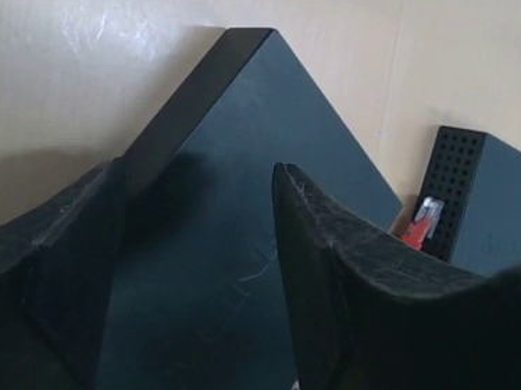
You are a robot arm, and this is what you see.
(1) Does the smaller black perforated box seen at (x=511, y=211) lie left or right of the jaws? Tell me briefly.
Solution: Should be right.
